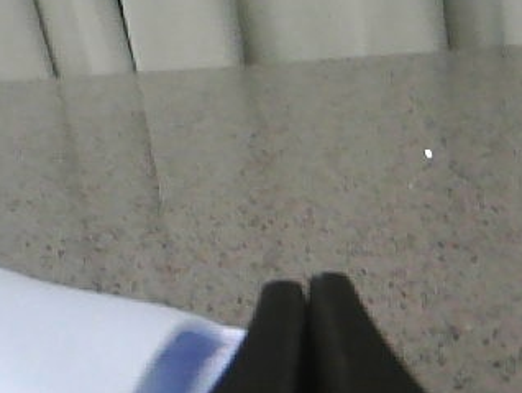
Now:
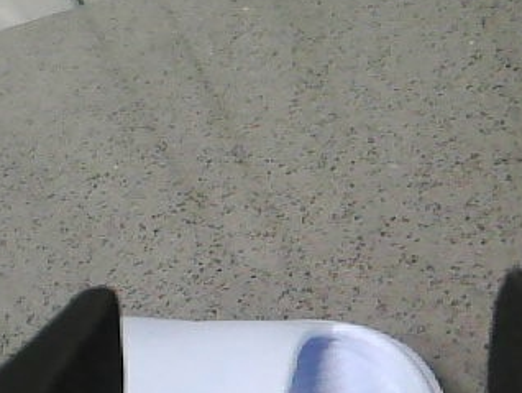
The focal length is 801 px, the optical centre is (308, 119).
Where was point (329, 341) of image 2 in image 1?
[214, 345]
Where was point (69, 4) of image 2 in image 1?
[45, 74]
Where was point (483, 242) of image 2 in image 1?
[401, 306]
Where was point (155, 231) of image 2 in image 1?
[60, 252]
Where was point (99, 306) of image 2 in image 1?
on the gripper
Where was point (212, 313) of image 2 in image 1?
hidden
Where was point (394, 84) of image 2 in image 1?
[344, 173]
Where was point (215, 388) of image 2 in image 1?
[77, 342]
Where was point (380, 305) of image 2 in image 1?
hidden
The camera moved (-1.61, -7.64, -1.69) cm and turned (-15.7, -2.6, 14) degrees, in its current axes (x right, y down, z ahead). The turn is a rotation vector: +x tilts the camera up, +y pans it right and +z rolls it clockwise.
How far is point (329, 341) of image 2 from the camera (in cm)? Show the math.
Match in image 1: (214, 345)
Lens distortion: small
With the camera's turn undone = (214, 345) rotated by (15.7, 2.6, -14) degrees = (282, 132)
Parallax in y = 132 - 341 = -209 px
Pixels from centre = 132 - 119 = 13 px
Depth = (focal length · move down - pixels from centre · move ahead) / parallax = (801 · (-7.64) - 13 · (-1.69)) / (-209) = (-6119.64 - (-21.97)) / (-209) = -6097.67 / (-209) = 29.2 cm
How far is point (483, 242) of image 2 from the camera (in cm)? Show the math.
Match in image 1: (401, 306)
Lens distortion: small
With the camera's turn undone = (401, 306) rotated by (15.7, 2.6, -14) degrees = (451, 54)
Parallax in y = 54 - 242 = -188 px
Pixels from centre = 54 - 119 = -65 px
Depth = (focal length · move down - pixels from centre · move ahead) / parallax = (801 · (-7.64) - (-65) · (-1.69)) / (-188) = (-6119.64 - 109.85) / (-188) = -6229.49 / (-188) = 33.1 cm
